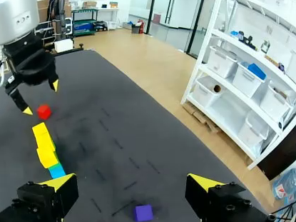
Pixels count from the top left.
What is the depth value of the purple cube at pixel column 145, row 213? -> 23.5 centimeters.
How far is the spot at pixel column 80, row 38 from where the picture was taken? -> 286.8 centimeters.
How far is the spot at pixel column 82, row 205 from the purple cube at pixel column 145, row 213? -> 12.9 centimeters.
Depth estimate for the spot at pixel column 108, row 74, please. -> 61.6 centimeters.
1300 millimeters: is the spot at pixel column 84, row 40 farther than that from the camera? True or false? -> True.
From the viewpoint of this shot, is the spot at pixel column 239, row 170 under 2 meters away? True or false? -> True.
